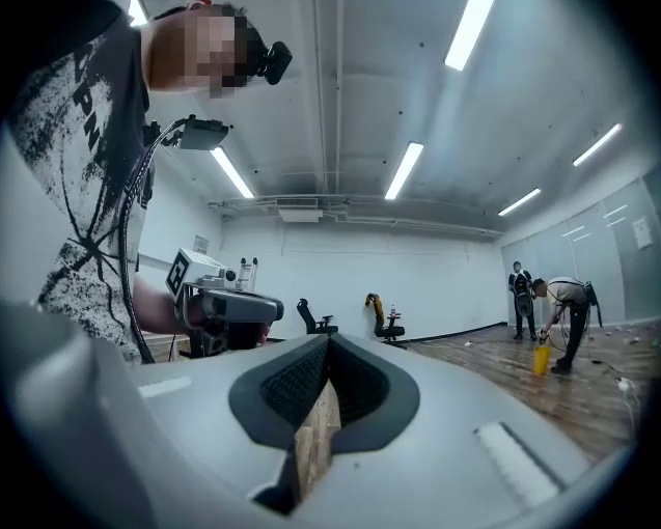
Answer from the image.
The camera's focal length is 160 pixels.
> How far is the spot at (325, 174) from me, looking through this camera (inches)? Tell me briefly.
Measured from the camera, the spot at (325, 174) is 120.4 in away.
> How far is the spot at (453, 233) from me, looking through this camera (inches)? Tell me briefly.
Measured from the camera, the spot at (453, 233) is 157.2 in away.
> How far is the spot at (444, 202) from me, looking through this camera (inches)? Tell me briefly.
Measured from the camera, the spot at (444, 202) is 140.5 in away.
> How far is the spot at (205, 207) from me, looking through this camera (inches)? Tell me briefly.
Measured from the camera, the spot at (205, 207) is 131.3 in away.
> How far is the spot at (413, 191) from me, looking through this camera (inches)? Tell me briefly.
Measured from the camera, the spot at (413, 191) is 134.9 in away.
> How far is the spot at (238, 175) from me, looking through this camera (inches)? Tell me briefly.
Measured from the camera, the spot at (238, 175) is 84.9 in away.
